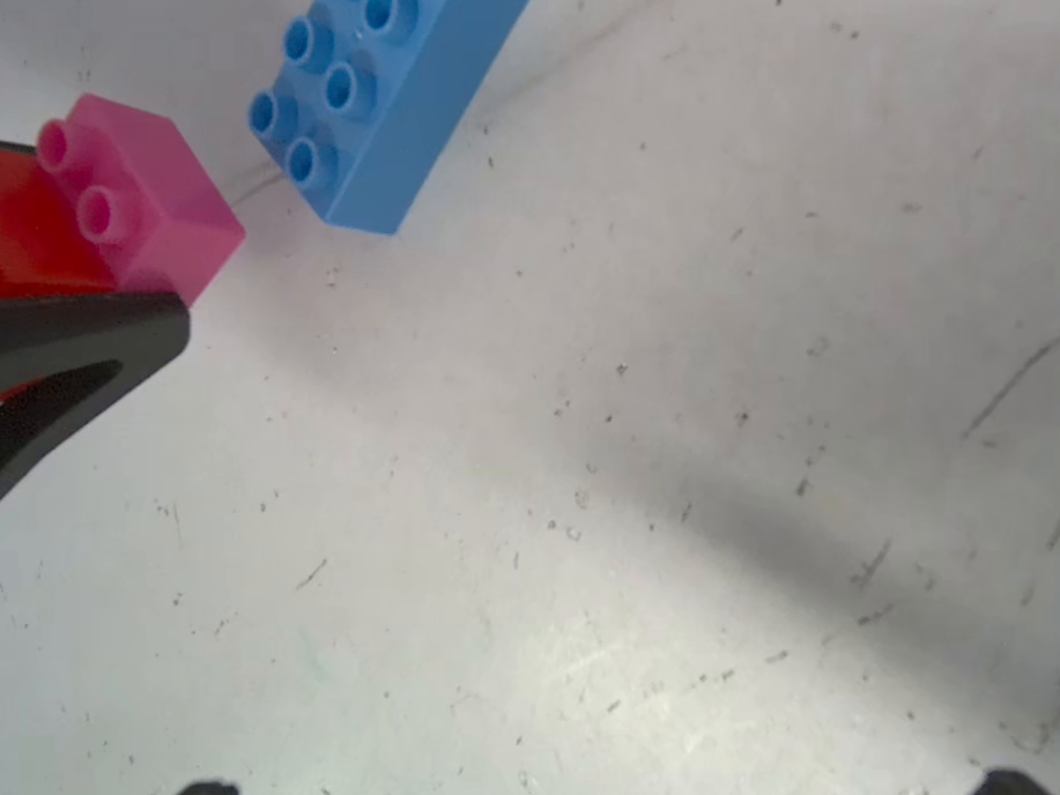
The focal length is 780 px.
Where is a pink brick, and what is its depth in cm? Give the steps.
Position in the image: (120, 164)
Endpoints: (83, 236), (197, 158)
Span in pixels = sqrt((197 - 83)^2 + (236 - 158)^2) = 138 px
Actual span ≈ 2.5 cm
Distance from the camera = focal length * actual span / span in pixels = 780 * 2.5 / 138 = 14.1 cm
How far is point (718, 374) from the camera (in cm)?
13.5
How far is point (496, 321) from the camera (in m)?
0.16
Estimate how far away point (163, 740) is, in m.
0.22
